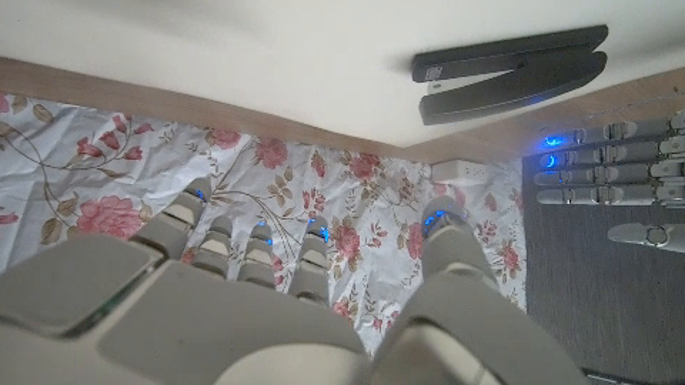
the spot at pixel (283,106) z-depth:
0.397 m
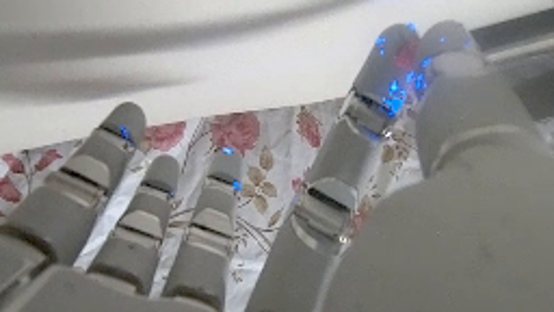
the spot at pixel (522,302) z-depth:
0.051 m
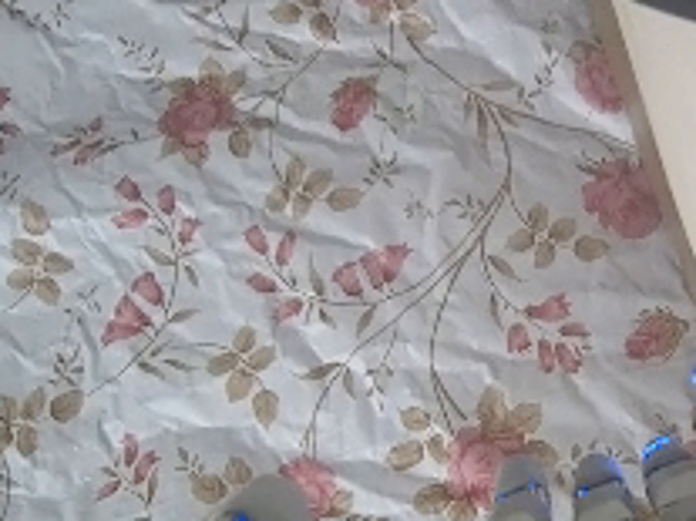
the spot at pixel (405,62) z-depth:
0.626 m
